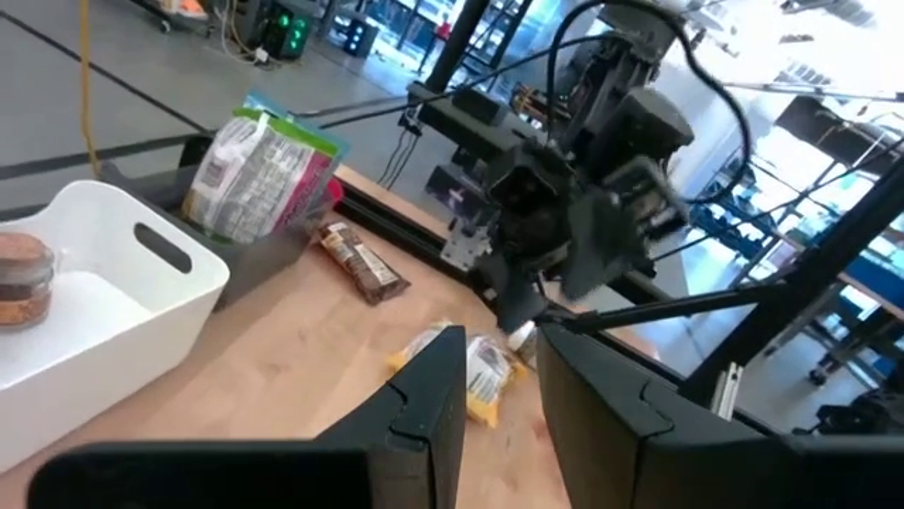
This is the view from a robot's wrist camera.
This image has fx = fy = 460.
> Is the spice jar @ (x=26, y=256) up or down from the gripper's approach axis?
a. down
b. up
a
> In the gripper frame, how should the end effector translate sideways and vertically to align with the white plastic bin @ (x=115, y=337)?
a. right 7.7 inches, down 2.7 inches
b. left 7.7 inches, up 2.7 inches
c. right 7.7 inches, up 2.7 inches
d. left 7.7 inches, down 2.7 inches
d
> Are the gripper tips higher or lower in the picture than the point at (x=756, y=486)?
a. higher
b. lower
a
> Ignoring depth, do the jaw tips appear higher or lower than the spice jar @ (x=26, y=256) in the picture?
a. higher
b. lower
b
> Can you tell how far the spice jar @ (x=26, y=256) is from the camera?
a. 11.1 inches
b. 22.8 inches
a
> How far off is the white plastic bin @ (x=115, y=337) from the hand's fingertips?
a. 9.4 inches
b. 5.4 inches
a
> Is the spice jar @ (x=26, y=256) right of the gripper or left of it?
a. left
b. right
a
